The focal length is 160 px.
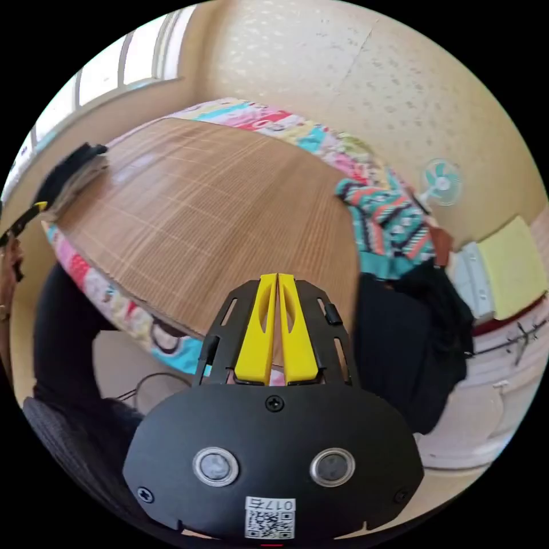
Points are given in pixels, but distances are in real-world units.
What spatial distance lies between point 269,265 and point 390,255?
1.532ft

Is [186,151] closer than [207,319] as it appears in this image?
No

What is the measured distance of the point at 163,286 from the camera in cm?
30.4

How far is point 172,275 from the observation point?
0.319 metres

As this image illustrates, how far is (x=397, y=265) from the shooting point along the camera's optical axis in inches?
20.33

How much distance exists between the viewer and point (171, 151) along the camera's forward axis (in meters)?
0.476

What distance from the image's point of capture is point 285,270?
39.7 cm

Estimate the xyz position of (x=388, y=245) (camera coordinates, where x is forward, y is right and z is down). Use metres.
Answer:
(0.523, 0.439, -0.133)

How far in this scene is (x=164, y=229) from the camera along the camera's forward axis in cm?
35.1

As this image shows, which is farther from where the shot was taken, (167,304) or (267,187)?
(267,187)

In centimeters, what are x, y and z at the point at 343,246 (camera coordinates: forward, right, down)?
(49.8, 22.7, -11.0)

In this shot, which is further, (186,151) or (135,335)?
(186,151)

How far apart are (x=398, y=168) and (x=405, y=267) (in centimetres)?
146.4

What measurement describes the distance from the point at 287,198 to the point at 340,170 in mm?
560

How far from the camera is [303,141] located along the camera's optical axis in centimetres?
79.9

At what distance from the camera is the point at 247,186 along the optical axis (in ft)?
1.568

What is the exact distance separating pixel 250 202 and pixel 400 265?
1.955 ft

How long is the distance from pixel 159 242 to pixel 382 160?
1.976 m

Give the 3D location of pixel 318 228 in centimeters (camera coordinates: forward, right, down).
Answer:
(49.0, 13.7, -16.4)

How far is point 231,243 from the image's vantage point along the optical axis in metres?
0.388

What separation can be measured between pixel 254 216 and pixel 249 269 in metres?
0.168
